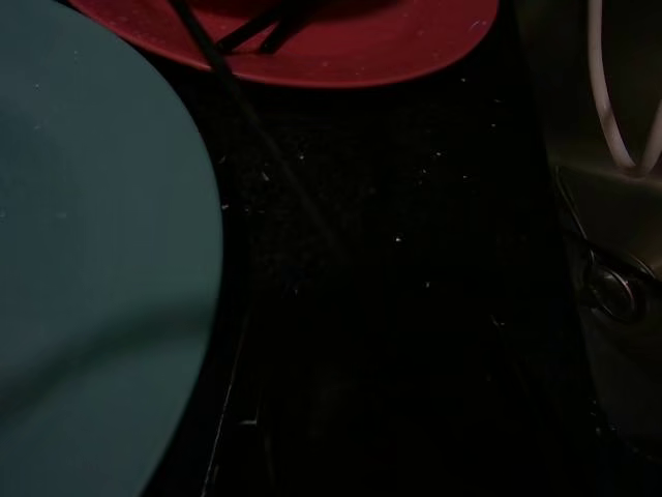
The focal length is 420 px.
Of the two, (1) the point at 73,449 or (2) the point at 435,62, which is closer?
(1) the point at 73,449

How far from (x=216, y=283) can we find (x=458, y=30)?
17.6 centimetres

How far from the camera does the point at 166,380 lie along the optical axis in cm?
8.1

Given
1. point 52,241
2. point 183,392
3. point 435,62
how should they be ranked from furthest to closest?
point 435,62 > point 52,241 > point 183,392

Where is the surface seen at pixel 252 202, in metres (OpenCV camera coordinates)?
(-0.024, -0.013, 0.127)

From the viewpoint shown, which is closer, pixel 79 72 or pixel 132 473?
pixel 132 473

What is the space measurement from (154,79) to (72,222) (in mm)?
55

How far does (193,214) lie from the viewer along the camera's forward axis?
0.102 m

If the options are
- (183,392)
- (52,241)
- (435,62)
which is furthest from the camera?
(435,62)

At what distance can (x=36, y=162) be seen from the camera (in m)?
0.127

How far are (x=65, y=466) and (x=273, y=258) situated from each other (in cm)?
6.3

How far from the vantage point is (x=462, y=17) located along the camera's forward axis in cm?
20.4

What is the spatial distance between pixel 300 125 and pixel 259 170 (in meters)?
0.041

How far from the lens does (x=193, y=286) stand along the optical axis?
9.1cm

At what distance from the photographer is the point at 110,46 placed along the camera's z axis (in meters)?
0.138

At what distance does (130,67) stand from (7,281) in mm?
75

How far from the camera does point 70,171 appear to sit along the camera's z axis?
12.6cm

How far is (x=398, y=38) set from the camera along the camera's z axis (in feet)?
0.659

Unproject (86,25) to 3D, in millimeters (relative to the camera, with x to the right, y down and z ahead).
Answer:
(-83, -74, 141)

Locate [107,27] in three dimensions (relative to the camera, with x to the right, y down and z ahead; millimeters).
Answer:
(-77, -74, 142)

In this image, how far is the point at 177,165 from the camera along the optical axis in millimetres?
122

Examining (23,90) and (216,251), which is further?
(23,90)
